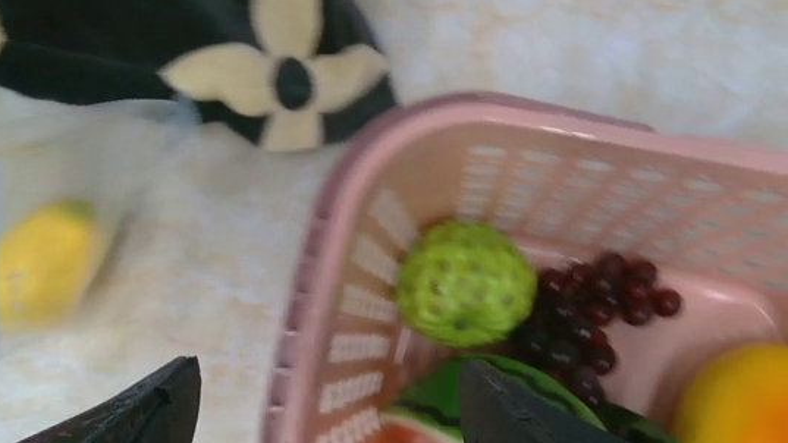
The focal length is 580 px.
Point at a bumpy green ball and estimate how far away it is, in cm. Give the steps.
Location: (465, 289)
Endpoints: (411, 249), (521, 322)
Size in pixels = sqrt((521 - 411)^2 + (322 - 249)^2) = 132 px
Actual size ≈ 7.3 cm
Depth = focal length * actual size / size in pixels = 580 * 7.3 / 132 = 32.1 cm
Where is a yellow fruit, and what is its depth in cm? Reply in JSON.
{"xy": [44, 255], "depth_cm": 35.2}
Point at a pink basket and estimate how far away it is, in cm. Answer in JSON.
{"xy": [580, 184], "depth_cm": 25.7}
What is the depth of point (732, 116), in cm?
36.6
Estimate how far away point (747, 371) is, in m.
0.310
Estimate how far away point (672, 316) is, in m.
0.349
